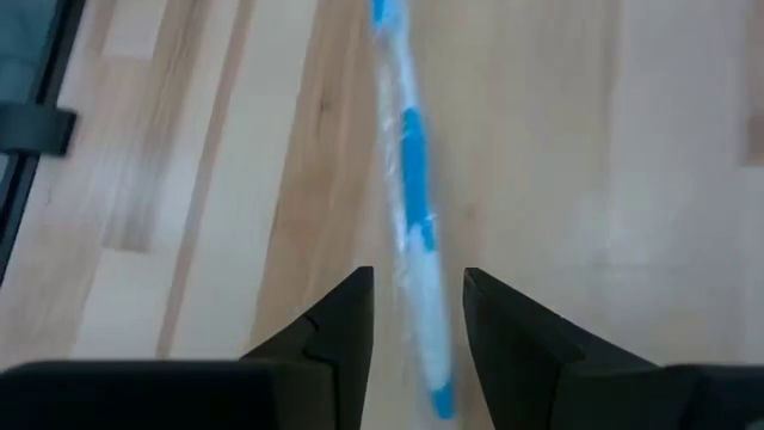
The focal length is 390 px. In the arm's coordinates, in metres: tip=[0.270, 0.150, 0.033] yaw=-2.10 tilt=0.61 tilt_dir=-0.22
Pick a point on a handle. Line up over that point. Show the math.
Handle: pixel (414, 227)
Where the gripper would land: (431, 287)
Gap right in the image ≈ -0.006 m
Gap up in the image ≈ 0.023 m
Image right, in the arm's axes = (cos(yaw), sin(yaw)) = (cos(-2.10), sin(-2.10)) = (-0.505, -0.863)
Image up, in the arm's axes = (-sin(yaw), cos(yaw)) = (0.863, -0.505)
Move = gap right * image right + gap up * image up = -0.006 * (-0.505, -0.863) + 0.023 * (0.863, -0.505) = (0.023, -0.006) m
Goal = tip + move = (0.270, 0.150) + (0.023, -0.006) = (0.293, 0.144) m
Distance to move = sqrt(0.023^2 + (-0.006)^2) = 0.024 m
Lined up already (within 0.02 m)? 0.024 >= 0.02, so no
